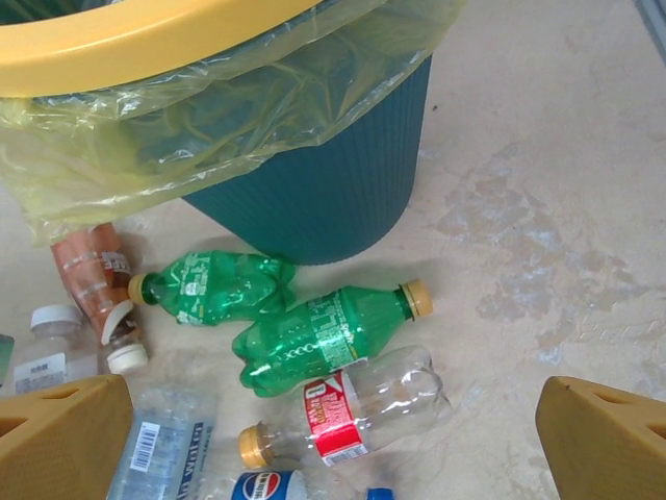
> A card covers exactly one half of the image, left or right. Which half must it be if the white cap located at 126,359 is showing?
Right
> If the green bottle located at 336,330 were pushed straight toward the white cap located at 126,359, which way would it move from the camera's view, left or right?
Left
